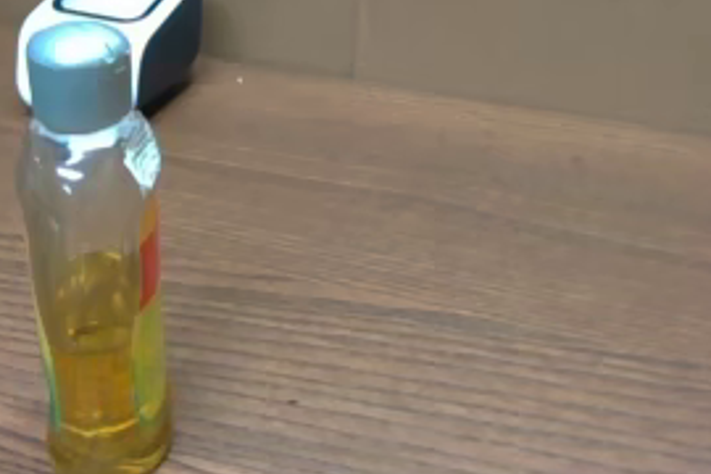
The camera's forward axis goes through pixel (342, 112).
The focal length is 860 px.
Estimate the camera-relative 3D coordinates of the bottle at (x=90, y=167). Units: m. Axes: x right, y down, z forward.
(-0.078, 0.017, 0.263)
